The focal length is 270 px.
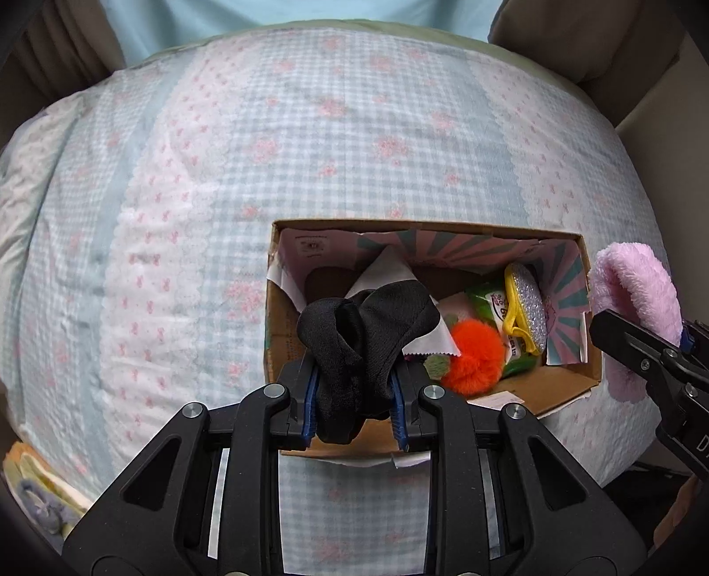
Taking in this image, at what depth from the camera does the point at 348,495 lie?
8.98 inches

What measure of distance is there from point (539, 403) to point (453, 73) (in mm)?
547

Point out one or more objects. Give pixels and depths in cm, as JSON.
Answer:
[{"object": "box", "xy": [572, 390], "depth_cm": 18.7}, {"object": "orange pompom", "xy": [477, 357], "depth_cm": 22.0}]

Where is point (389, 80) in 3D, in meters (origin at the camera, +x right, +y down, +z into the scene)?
(0.057, -0.322, 0.380)

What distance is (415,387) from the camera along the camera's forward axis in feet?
0.27

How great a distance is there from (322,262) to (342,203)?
87 millimetres

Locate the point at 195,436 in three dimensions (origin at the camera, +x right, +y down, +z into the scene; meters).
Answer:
(-0.042, 0.044, 0.052)

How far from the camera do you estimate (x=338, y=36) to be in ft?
1.32

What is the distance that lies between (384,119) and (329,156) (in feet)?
0.35

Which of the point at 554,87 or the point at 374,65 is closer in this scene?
the point at 374,65

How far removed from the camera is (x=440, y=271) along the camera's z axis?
0.966ft

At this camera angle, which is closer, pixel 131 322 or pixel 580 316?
pixel 580 316

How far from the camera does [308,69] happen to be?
37.9 cm

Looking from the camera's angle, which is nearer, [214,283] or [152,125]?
[214,283]

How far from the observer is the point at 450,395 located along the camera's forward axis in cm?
7.4

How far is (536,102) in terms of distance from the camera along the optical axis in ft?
1.33

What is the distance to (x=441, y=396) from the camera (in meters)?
0.07

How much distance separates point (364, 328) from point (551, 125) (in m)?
0.59
